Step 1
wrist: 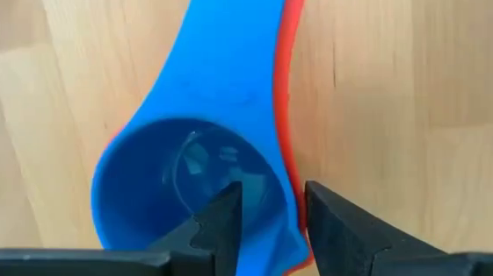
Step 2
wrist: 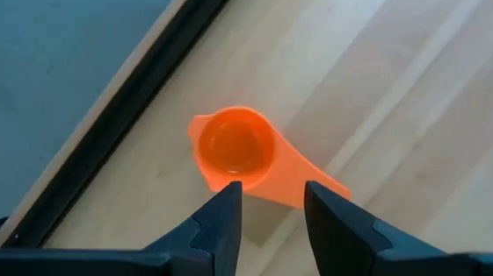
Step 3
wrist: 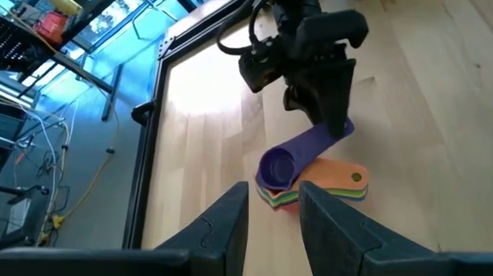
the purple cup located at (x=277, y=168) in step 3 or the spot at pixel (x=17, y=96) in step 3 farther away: the spot at pixel (x=17, y=96) in step 3
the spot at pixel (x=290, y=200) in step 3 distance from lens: 0.346 m
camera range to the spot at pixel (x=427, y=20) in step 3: 0.411 m
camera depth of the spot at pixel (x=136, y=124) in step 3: 2.447 m
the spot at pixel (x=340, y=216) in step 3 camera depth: 0.075 m
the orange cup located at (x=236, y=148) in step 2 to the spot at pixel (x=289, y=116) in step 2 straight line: 0.050 m
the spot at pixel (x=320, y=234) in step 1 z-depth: 0.088 m
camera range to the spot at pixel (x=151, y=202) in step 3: 0.579 m
